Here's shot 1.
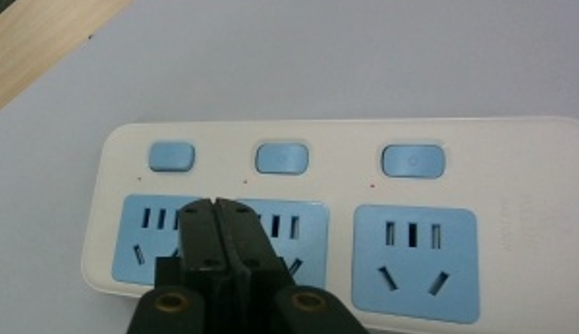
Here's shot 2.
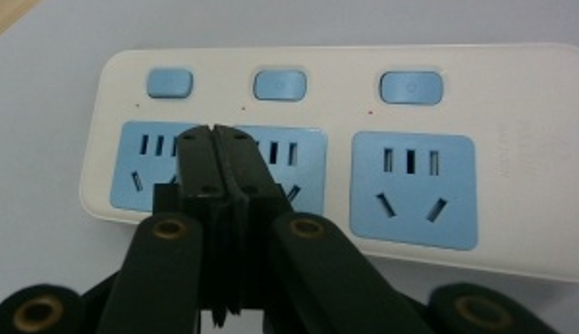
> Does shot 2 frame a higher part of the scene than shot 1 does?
no
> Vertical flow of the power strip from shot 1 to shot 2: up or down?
up
